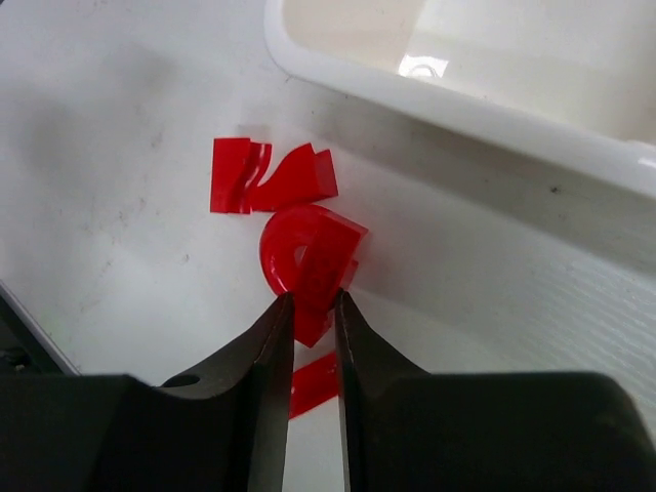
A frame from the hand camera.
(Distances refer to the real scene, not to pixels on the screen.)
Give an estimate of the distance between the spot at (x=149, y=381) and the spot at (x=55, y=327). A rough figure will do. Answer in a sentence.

The spot at (x=149, y=381) and the spot at (x=55, y=327) are 0.10 metres apart.

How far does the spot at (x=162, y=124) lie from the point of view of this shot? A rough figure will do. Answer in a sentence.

The range from the camera to the spot at (x=162, y=124) is 0.21 metres.

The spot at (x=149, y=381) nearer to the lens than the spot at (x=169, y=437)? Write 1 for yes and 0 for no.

0

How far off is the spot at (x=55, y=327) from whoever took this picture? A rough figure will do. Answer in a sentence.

The picture puts the spot at (x=55, y=327) at a depth of 0.27 metres.

